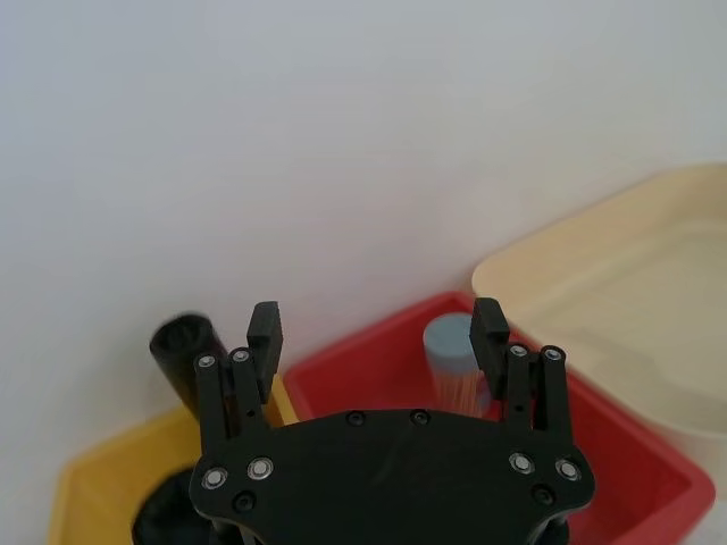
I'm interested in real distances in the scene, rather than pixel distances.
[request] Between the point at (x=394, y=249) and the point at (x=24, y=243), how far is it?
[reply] 10.7 inches
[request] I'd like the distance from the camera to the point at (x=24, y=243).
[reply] 10.6 inches
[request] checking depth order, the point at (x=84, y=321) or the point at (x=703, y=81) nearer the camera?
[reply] The point at (x=84, y=321)
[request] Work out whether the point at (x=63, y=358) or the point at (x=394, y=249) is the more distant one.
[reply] The point at (x=394, y=249)
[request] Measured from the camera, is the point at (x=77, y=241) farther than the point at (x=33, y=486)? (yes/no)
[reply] No
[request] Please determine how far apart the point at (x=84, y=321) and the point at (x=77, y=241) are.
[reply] 2.3 inches
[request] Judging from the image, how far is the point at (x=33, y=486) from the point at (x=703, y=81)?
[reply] 29.4 inches
